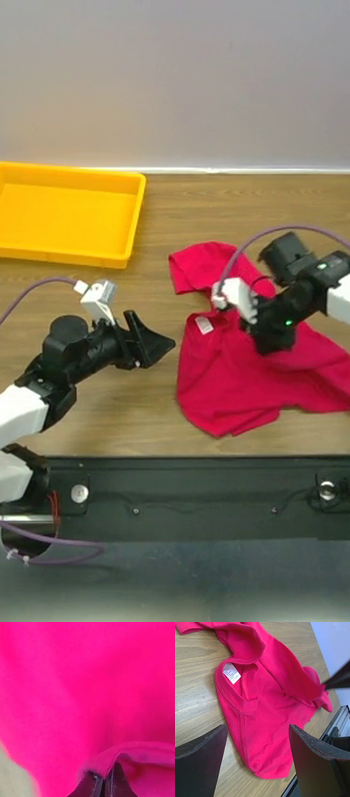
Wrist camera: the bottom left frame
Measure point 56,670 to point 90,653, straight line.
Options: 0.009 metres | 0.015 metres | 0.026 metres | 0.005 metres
0.026 metres
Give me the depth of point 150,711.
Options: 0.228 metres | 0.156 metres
0.228 metres
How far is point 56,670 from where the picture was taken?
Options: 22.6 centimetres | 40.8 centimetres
22.6 centimetres
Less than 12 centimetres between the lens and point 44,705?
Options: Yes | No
No
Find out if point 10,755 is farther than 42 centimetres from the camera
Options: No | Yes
No
